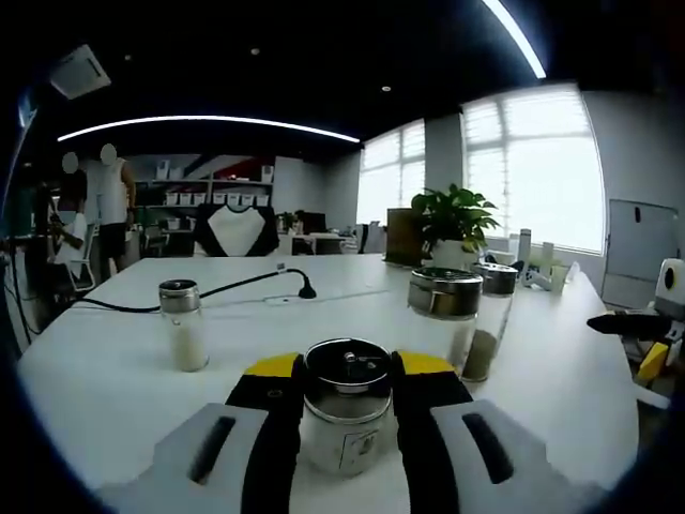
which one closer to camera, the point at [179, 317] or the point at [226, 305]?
point at [179, 317]

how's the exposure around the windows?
The windows are blown out to near white, while the ceiling is very dark.

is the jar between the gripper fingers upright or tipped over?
Upright

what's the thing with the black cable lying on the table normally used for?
It's normally used to carry electrical power to a device.

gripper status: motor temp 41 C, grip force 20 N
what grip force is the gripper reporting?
The gripper is reporting a grip force of 20 N.

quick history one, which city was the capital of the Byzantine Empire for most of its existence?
It was Constantinople, which is now Istanbul.

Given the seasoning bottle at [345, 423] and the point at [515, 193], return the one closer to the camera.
seasoning bottle at [345, 423]

